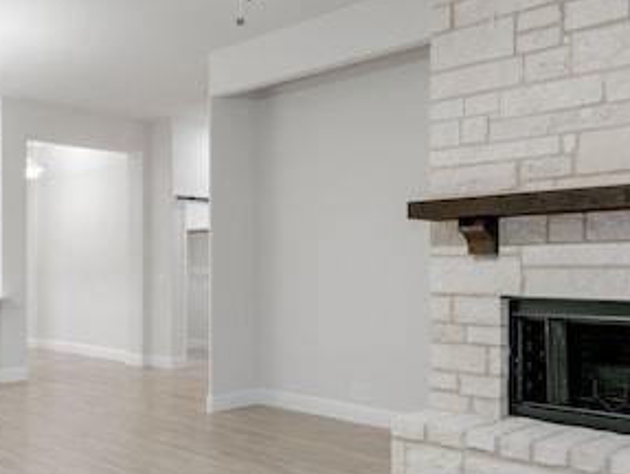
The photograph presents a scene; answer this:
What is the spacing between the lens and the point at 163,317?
8.71 meters

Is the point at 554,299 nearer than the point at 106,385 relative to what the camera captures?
Yes

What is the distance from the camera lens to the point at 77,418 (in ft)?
18.3

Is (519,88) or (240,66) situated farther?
(240,66)

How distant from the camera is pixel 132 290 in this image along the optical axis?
29.2 feet

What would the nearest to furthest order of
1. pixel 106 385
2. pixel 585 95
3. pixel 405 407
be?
pixel 585 95 < pixel 405 407 < pixel 106 385

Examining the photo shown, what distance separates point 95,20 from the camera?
17.1 feet

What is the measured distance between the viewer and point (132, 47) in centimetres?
590

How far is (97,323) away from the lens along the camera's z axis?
9.48 metres

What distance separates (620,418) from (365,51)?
2741 mm

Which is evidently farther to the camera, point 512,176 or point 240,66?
point 240,66

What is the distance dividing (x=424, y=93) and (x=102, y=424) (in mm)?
3367

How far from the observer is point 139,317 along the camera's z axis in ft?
28.8

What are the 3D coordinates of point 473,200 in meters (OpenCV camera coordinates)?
(0.81, -0.19, 4.22)

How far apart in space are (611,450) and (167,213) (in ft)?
19.9

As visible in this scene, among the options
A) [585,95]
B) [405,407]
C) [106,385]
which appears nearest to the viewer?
[585,95]

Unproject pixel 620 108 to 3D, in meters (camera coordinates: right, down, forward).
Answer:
(1.47, -0.63, 4.07)

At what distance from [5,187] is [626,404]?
5.85m

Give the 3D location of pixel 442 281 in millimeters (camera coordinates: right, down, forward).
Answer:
(730, 278, 4655)

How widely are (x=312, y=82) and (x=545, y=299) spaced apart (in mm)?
2698

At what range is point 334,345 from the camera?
5932 millimetres

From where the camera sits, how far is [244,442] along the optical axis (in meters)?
5.01

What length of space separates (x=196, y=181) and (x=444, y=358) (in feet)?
17.1
